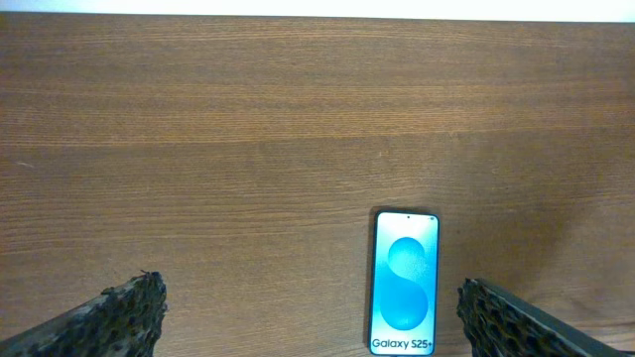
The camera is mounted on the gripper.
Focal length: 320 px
the phone seen at x=402, y=326 horizontal side vs hand:
right
in-hand camera vertical offset from the tool axis to the phone seen at x=402, y=326:
down 9 inches
the phone seen at x=402, y=326 depth estimate:
14 inches
